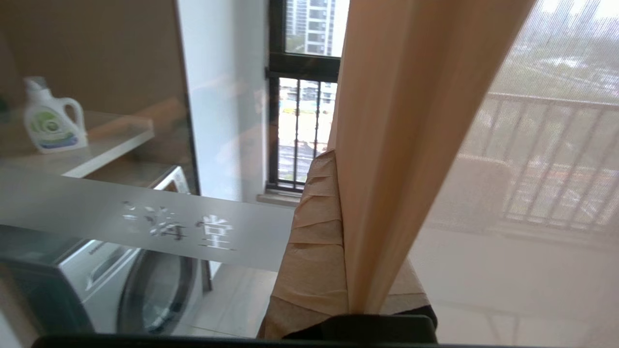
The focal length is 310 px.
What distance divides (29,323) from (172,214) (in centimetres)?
44.6

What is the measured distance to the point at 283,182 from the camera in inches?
64.04

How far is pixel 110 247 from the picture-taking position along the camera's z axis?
760 millimetres

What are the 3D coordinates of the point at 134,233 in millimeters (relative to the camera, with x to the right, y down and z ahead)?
(-299, 88, 513)

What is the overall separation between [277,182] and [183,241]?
1.124m

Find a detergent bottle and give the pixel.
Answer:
(51, 119)

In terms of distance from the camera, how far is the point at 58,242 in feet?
2.173

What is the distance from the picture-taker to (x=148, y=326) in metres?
0.944

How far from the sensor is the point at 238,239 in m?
0.511

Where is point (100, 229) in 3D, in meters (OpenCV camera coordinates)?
(-0.359, 0.081, 0.515)

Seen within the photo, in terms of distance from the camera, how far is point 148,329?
3.130 feet

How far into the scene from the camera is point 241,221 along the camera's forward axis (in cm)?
52.6

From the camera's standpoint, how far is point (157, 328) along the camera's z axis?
1.002 m
